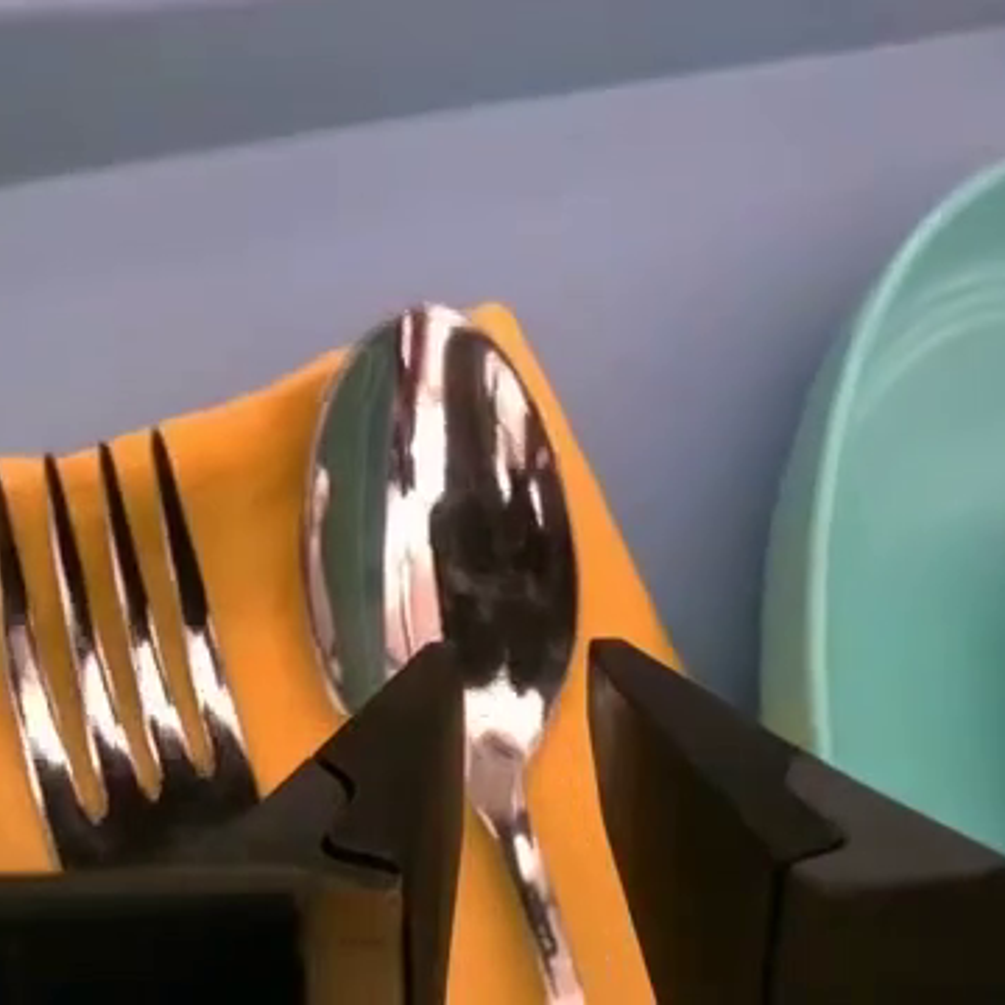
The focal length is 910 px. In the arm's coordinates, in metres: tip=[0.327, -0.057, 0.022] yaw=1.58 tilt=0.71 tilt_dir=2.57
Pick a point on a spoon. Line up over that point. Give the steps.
Spoon: at (442, 545)
Going straight down, the gripper lands at: (421, 680)
Gap right in the image ≈ -0.006 m (measured parallel to the ground, though from here the point appears right of the landing spot)
Gap up in the image ≈ 0.017 m
Image right, in the arm's axes = (cos(yaw), sin(yaw)) = (cos(1.58), sin(1.58)) = (-0.009, 1.000)
Image up, in the arm's axes = (-sin(yaw), cos(yaw)) = (-1.000, -0.009)
Move = gap right * image right + gap up * image up = -0.006 * (-0.009, 1.000) + 0.017 * (-1.000, -0.009) = (-0.017, -0.006) m
Goal = tip + move = (0.327, -0.057) + (-0.017, -0.006) = (0.310, -0.063) m
Distance to move = sqrt((-0.017)^2 + (-0.006)^2) = 0.018 m
Lined up before the move (within 0.02 m)? 0.018 < 0.02, so yes
